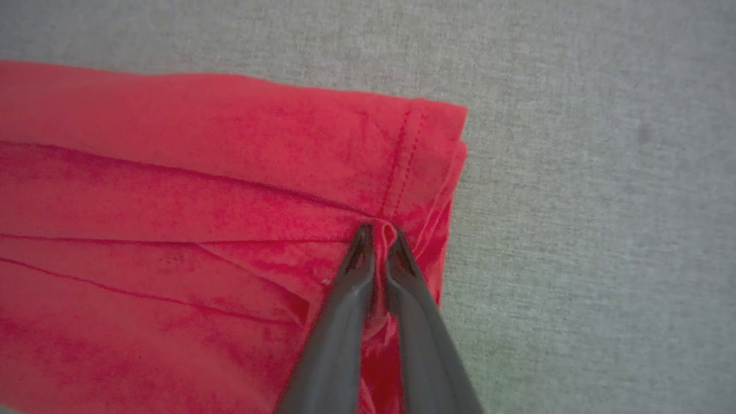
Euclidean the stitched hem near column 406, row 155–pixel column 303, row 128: 3.6 cm
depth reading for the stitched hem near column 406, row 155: 9.3 cm
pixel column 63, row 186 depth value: 10.1 cm
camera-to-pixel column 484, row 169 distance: 10.1 cm
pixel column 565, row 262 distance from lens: 9.7 cm
